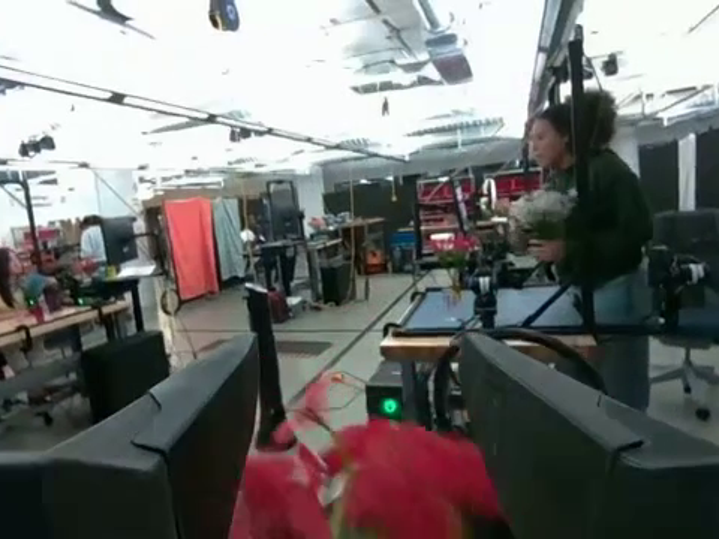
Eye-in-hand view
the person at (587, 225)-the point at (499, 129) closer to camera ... The person at (587, 225)
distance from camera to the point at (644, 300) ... 2.0 meters
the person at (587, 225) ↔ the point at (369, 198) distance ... 4.6 meters
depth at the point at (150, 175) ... 6.0 meters
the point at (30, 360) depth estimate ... 3.2 meters
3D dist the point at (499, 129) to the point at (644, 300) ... 4.3 meters
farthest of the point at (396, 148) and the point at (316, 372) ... The point at (396, 148)
